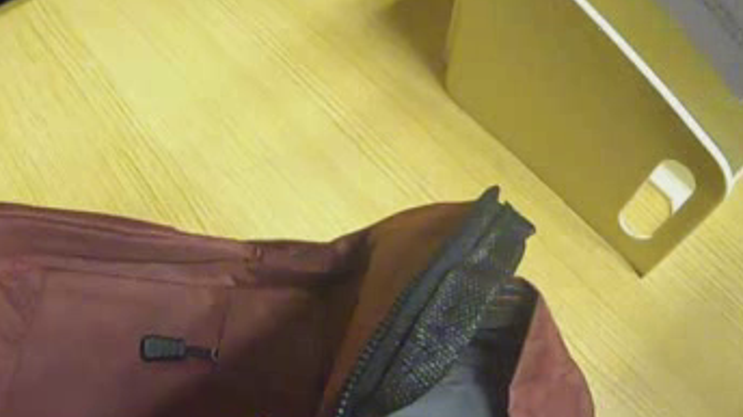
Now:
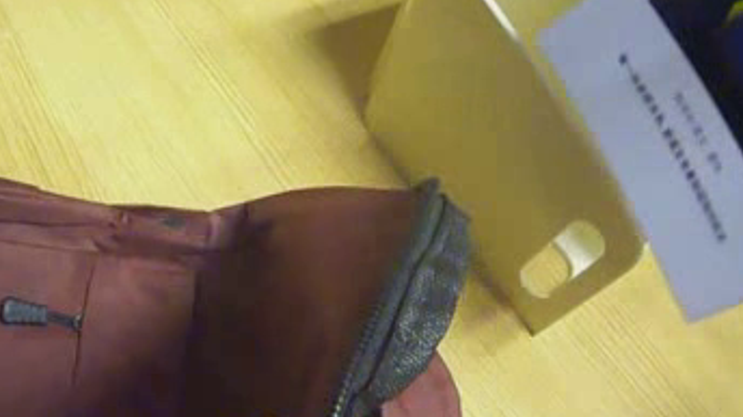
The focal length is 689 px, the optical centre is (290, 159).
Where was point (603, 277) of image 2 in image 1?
[701, 210]
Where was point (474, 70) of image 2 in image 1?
[538, 26]
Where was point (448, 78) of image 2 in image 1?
[516, 38]
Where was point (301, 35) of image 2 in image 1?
[371, 16]
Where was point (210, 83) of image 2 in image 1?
[293, 78]
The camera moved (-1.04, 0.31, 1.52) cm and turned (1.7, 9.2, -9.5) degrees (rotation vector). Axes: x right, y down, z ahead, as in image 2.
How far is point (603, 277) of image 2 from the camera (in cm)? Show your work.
Match in image 1: (701, 210)
Lens distortion: too large to triangulate
Depth by eye: about 31.1 cm
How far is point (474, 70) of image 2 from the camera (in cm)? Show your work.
Match in image 1: (538, 26)
Lens distortion: too large to triangulate
Depth by eye: about 33.6 cm
